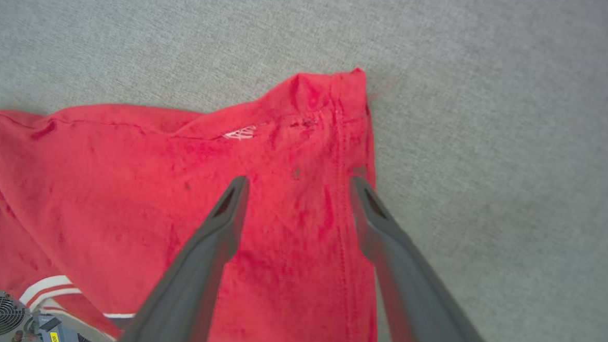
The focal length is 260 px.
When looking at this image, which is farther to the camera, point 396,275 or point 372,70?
point 372,70

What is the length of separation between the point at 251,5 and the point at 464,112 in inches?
5.72

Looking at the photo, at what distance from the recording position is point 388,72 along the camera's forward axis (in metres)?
0.153

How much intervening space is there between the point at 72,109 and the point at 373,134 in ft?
0.671

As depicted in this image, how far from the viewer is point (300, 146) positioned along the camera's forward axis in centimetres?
15.2

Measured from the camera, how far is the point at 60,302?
0.188 m

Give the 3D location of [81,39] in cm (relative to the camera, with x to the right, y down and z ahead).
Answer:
(-15.4, -9.1, 16.3)

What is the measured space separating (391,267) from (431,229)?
0.103 metres

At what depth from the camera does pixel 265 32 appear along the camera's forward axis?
155mm

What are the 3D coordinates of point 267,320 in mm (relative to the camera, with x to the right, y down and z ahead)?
(-24, 96, 161)

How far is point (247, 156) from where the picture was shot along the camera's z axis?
0.158 metres

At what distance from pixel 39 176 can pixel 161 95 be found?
10.8cm

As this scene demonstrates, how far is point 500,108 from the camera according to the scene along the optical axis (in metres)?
0.152

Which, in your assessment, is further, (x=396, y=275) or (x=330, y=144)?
(x=330, y=144)

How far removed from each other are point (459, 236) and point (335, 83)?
0.119 m

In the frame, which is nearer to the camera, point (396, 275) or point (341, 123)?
point (396, 275)

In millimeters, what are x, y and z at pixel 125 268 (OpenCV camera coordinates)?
(-118, 64, 160)

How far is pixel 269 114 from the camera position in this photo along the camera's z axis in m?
0.151

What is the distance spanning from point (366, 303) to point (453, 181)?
91mm

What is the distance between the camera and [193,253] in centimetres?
7.0

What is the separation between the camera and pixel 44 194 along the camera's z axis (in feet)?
0.540
